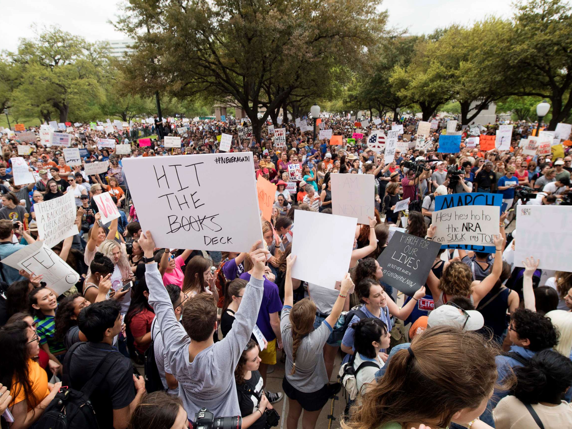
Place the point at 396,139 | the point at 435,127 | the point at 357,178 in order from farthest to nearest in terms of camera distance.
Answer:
1. the point at 435,127
2. the point at 396,139
3. the point at 357,178

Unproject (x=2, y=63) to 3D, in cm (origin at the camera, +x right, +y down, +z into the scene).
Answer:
(-3666, -1944, 4117)

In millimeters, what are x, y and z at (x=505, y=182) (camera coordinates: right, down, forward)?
(5869, -858, 9014)

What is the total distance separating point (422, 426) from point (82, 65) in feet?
190

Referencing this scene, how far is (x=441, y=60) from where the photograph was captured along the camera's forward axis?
34775 mm

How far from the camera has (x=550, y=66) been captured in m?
22.7

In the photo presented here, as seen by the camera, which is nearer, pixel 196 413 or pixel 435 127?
pixel 196 413

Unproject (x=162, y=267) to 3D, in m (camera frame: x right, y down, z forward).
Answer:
(-1.50, 0.64, 3.92)

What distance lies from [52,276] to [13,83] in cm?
5413

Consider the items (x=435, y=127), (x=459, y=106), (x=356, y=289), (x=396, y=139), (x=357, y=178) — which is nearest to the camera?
(x=356, y=289)

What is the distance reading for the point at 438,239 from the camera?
451 cm

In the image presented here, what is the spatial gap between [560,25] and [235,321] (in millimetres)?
28589

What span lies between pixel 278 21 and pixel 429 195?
14.3 metres

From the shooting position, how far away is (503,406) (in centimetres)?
224

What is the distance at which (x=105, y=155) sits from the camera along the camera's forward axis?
646 inches

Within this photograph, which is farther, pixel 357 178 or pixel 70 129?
pixel 70 129

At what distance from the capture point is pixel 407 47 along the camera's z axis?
42.4 m

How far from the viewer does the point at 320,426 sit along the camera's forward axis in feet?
11.5

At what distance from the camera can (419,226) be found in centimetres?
502

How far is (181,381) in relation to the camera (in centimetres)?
219

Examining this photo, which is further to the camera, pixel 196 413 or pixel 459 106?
pixel 459 106

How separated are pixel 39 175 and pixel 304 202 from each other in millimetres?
9335

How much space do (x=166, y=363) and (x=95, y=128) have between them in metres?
47.4
